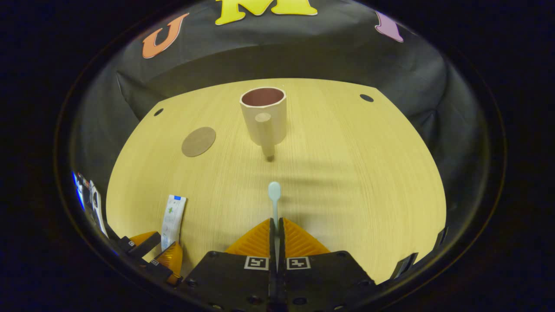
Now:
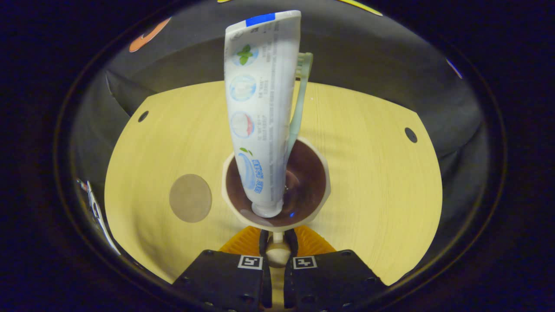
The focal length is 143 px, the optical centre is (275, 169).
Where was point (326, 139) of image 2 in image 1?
[291, 102]
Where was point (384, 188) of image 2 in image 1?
[340, 123]
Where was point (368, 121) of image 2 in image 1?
[323, 93]
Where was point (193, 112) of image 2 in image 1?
[201, 101]
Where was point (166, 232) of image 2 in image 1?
[174, 169]
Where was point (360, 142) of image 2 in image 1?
[316, 102]
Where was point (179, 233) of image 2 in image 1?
[186, 165]
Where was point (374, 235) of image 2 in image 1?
[343, 150]
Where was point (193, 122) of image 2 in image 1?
[202, 105]
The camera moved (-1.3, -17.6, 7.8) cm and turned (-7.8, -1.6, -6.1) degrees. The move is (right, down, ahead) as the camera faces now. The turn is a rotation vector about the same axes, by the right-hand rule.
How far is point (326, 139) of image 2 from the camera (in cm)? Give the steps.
Match in image 1: (291, 102)
Lens distortion: too large to triangulate
Depth ≈ 22.2 cm
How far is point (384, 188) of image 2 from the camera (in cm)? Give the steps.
Match in image 1: (340, 123)
Lens distortion: too large to triangulate
Depth ≈ 18.7 cm
